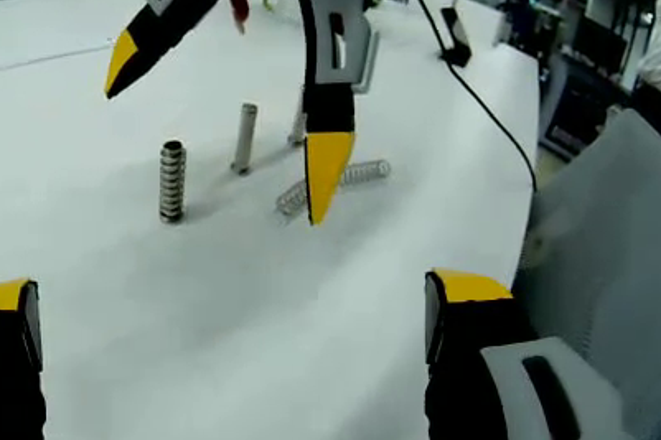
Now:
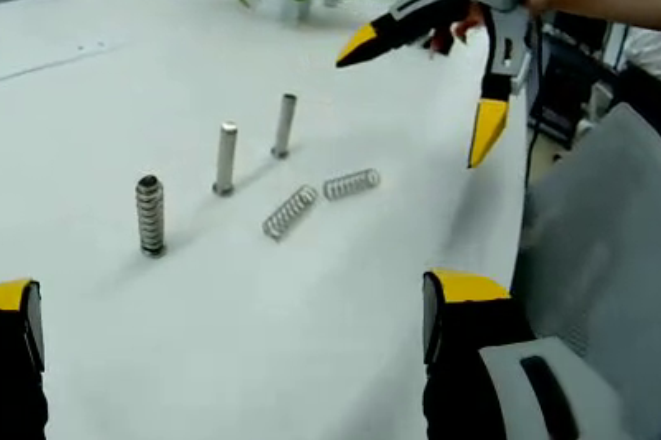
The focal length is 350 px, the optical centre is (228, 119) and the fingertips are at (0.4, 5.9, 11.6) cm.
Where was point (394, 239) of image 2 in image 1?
[402, 227]
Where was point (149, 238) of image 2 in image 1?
[168, 203]
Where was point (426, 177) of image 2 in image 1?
[435, 173]
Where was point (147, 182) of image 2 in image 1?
[172, 145]
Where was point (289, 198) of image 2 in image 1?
[303, 180]
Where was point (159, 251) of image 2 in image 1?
[177, 218]
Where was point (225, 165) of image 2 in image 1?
[243, 145]
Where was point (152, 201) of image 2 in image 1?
[175, 165]
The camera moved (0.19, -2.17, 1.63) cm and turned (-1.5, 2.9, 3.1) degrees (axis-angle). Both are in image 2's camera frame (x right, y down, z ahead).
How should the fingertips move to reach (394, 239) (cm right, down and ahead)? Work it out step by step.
Same point in image 1: (402, 227)
Lens distortion: too large to triangulate
Depth by eye ≈ 23.2 cm
Right of the camera ≈ 12.6 cm
Down from the camera ≈ 9.1 cm
From the fingertips = (right, down, depth) − fingertips = (12.6, 9.1, 23.2) − (0.4, 5.9, 11.6) = (12.2, 3.2, 11.6) cm
Is that point where the fingertips would close? no
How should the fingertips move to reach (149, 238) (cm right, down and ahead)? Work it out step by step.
Same point in image 1: (168, 203)
Lens distortion: too large to triangulate
Depth by eye ≈ 20.1 cm
Right of the camera ≈ -4.8 cm
Down from the camera ≈ 7.3 cm
From the fingertips = (right, down, depth) − fingertips = (-4.8, 7.3, 20.1) − (0.4, 5.9, 11.6) = (-5.2, 1.4, 8.5) cm
Is that point where the fingertips would close? no
